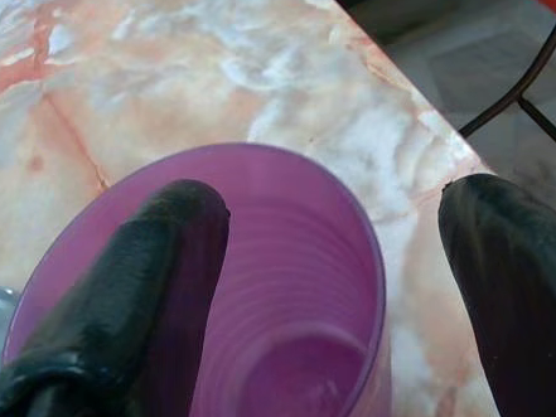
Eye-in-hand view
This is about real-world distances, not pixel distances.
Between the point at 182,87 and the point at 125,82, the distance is 4 cm.
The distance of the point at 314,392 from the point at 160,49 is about 22 cm.
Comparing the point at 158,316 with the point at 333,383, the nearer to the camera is the point at 158,316.
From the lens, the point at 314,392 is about 15 cm away.
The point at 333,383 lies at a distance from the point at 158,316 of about 10 cm.
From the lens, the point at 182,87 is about 27 cm away.
